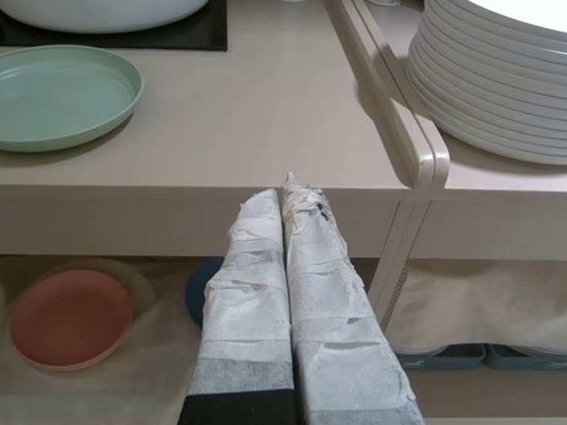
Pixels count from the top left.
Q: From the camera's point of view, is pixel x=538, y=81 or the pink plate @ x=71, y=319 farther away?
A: pink plate @ x=71, y=319
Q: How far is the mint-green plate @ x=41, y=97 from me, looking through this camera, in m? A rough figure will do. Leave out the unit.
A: 0.49
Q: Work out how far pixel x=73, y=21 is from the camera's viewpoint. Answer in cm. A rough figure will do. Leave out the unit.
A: 58
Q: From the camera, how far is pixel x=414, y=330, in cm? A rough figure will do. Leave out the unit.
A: 73
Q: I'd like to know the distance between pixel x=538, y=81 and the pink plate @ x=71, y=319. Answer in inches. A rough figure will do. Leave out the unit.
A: 28
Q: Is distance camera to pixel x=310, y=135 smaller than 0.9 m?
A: yes
